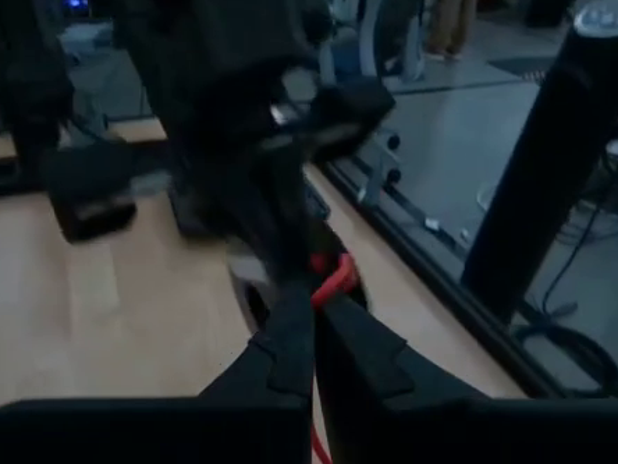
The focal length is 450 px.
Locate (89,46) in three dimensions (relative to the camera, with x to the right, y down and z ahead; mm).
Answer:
(-1203, -1016, 2357)

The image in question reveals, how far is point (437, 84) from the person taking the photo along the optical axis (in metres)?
3.474

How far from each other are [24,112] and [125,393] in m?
0.332

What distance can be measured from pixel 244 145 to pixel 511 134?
296.9 cm

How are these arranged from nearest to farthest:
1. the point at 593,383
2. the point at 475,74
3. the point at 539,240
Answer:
the point at 539,240 < the point at 593,383 < the point at 475,74

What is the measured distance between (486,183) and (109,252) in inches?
85.16

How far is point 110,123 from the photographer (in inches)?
27.08

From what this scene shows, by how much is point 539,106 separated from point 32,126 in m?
0.819

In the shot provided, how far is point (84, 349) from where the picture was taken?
1.206 ft

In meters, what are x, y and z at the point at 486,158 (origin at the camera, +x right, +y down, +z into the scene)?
(0.963, -0.404, 2.552)

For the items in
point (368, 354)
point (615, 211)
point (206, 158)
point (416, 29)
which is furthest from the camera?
point (615, 211)

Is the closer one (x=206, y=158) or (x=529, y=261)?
(x=206, y=158)

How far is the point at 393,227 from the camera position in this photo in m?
0.532

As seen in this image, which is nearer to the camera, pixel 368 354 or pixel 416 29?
pixel 368 354

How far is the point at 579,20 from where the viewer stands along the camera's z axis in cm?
76.9

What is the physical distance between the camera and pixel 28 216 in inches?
19.53

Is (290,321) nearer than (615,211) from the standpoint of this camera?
Yes

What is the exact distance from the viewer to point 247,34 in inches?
7.11

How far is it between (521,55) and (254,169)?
4.688 m

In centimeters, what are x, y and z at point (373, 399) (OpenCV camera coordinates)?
(0.9, 2.3, 6.3)

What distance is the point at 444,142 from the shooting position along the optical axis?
2650mm

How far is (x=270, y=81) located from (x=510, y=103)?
3.496 m

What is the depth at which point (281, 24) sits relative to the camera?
186 mm
